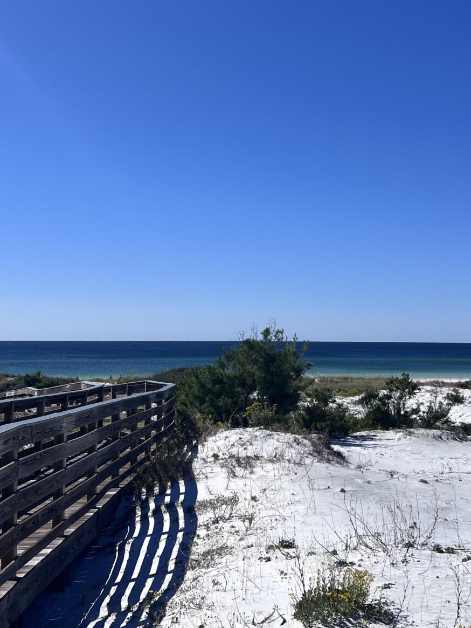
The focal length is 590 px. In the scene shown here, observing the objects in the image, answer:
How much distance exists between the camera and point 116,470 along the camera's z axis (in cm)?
931

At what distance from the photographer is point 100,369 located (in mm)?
61217

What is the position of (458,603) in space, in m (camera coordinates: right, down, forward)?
(1.88, 2.43, 5.01)

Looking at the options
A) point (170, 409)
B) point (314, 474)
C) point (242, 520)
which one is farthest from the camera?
point (170, 409)

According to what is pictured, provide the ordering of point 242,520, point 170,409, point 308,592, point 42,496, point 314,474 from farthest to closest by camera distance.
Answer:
point 170,409, point 314,474, point 242,520, point 42,496, point 308,592

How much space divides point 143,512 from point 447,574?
4829 mm

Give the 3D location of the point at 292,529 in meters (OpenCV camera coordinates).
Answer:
(0.71, 2.60, 7.32)

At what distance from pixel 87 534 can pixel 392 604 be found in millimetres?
3851

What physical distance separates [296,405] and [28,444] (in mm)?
11480

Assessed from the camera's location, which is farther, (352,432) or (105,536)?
(352,432)

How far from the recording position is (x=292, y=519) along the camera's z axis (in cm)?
769

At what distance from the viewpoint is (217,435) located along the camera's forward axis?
1353cm

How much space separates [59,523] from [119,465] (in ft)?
9.18

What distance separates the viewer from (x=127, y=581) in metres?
6.89

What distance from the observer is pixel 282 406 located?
16.2 m

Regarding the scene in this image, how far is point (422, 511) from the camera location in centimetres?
787

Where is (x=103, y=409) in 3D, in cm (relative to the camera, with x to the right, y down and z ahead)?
(-175, 129, 831)

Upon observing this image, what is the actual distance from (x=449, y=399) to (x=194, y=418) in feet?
42.5

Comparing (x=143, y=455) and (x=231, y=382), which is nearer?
(x=143, y=455)

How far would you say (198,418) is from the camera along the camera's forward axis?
48.7ft

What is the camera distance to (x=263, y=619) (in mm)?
5140

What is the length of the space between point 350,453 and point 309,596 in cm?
827

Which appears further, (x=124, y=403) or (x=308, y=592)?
(x=124, y=403)
